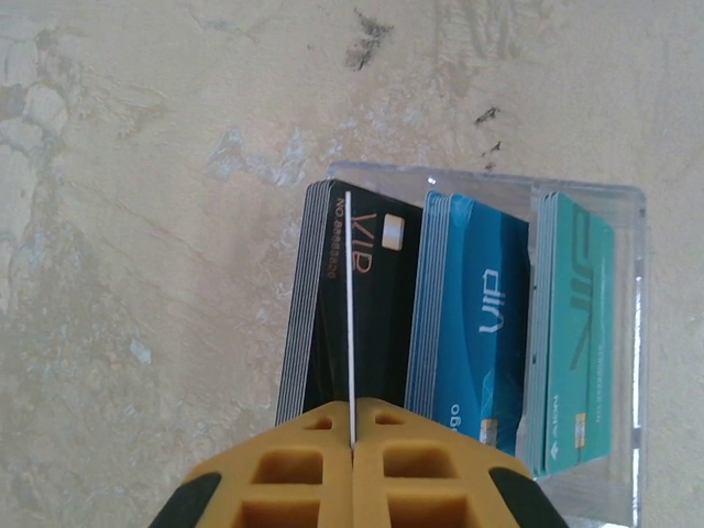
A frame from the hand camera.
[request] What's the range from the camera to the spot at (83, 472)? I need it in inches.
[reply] 8.6 inches
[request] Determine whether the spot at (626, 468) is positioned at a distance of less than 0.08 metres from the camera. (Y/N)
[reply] N
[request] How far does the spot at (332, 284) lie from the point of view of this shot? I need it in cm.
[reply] 12.8 centimetres
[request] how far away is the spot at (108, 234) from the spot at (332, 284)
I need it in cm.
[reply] 17.4 centimetres
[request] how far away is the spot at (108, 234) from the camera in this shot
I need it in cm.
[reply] 24.1 centimetres
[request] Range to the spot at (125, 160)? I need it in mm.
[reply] 247 millimetres
